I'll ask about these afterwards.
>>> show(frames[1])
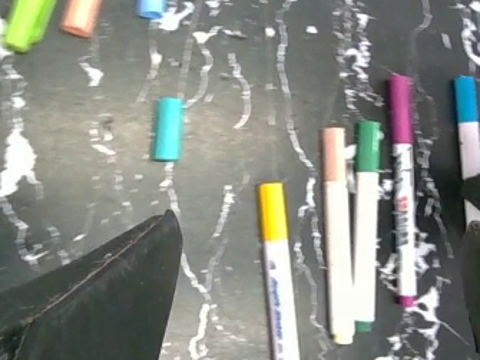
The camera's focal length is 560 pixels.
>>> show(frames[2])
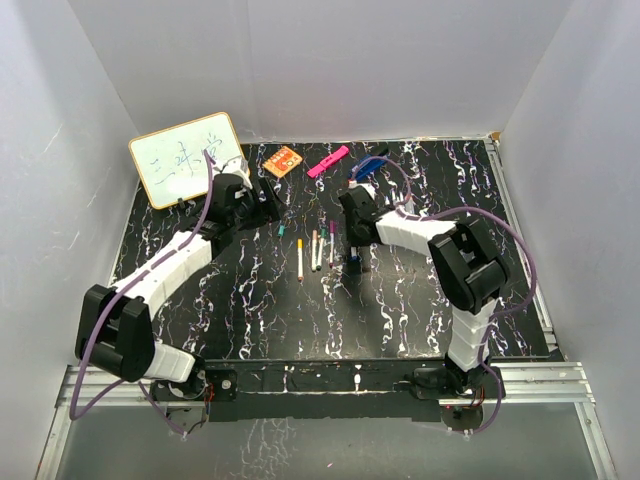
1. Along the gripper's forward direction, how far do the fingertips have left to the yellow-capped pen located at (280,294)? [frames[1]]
5.6 cm.
